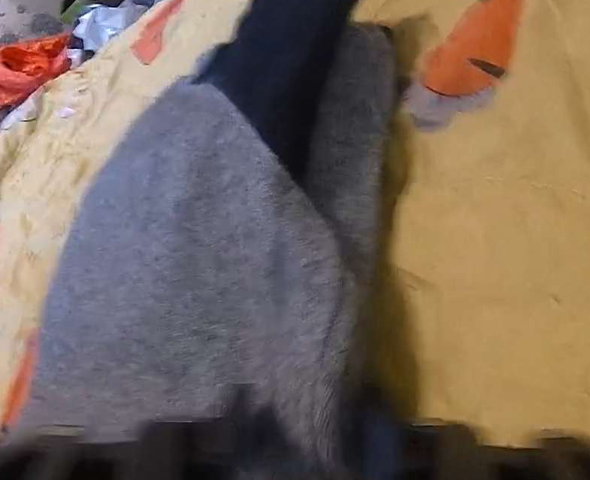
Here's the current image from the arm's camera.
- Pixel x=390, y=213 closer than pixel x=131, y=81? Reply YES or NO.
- YES.
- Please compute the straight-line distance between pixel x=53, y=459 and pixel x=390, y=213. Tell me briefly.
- 5.5 inches
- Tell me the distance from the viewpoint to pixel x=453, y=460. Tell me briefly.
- Depth: 3.1 inches.
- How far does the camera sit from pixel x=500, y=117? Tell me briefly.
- 6.9 inches, roughly.
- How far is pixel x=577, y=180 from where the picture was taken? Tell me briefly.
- Looks like 5.5 inches.
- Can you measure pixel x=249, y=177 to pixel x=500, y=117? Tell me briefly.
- Roughly 3.3 inches in a straight line.
